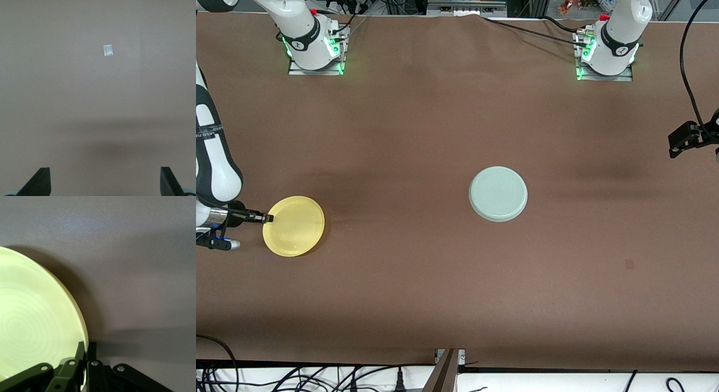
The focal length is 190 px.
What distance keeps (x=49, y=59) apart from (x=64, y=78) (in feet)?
0.221

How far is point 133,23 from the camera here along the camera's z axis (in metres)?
0.513

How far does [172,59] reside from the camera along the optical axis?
0.509 metres

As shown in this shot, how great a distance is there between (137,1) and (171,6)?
95 mm

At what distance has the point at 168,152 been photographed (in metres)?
0.539

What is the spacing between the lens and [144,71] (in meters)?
0.523

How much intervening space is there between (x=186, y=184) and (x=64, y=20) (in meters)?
0.606

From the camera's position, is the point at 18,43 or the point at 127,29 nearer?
the point at 127,29

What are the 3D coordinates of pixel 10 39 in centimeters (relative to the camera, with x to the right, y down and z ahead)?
(-25.0, -16.9, 56.3)

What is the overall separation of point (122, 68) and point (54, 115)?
244 millimetres

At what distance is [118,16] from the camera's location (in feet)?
1.695

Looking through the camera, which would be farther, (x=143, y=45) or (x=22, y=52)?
(x=22, y=52)

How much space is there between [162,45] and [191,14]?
11.4cm

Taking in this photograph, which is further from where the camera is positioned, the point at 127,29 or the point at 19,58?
the point at 19,58

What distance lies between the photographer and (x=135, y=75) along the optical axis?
528mm

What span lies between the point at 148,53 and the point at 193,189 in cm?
43.8

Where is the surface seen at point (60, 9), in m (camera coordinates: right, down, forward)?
(-0.104, -0.246, 0.535)

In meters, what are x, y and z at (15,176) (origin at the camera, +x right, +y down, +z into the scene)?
(-0.258, 0.248, 0.610)

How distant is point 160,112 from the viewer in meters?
0.529

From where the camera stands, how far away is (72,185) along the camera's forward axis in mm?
590

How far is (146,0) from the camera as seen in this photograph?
502 mm
